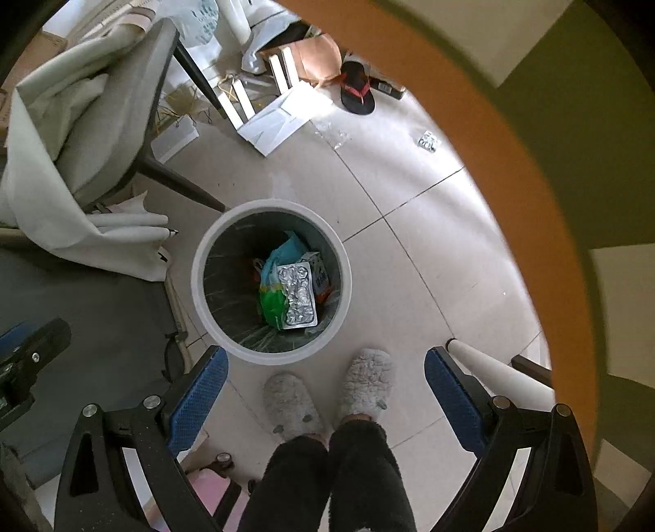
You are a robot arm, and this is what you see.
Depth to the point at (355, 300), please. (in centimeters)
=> 61.7
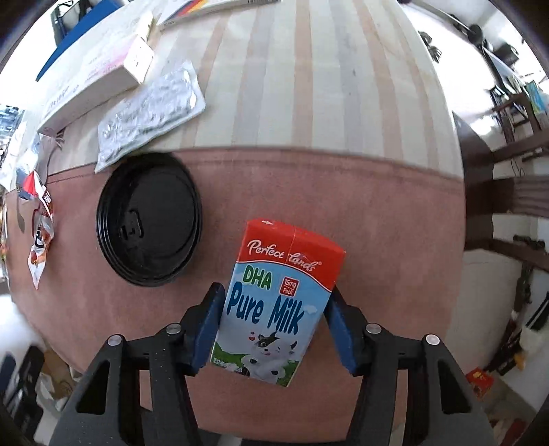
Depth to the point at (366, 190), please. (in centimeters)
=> 13.2
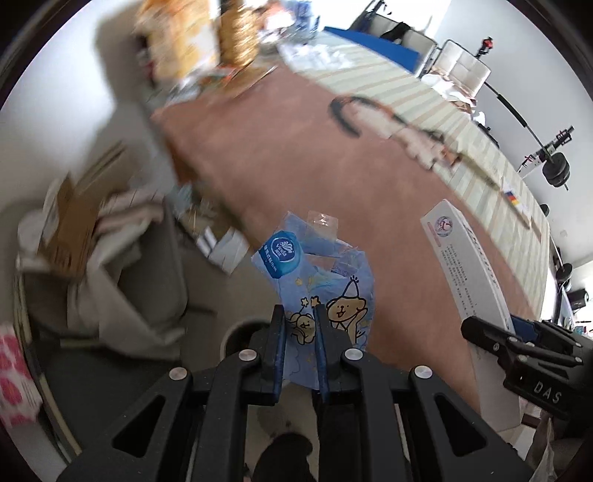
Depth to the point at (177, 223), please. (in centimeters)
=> 74.3
